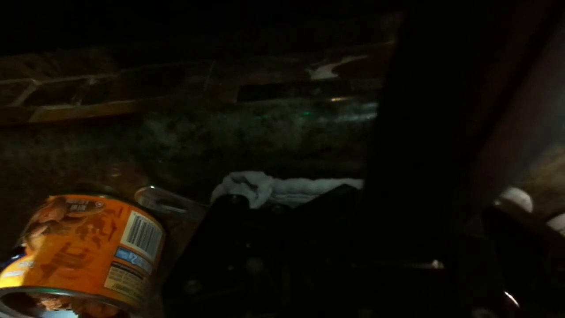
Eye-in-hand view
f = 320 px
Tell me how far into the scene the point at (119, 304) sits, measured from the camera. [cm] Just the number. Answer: 18.3
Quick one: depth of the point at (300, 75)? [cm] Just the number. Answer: 29.6
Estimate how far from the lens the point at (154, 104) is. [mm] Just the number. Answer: 299
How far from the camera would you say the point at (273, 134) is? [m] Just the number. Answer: 0.172
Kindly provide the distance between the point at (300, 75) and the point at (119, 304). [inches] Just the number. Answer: 8.8
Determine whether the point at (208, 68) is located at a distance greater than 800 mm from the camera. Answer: No.
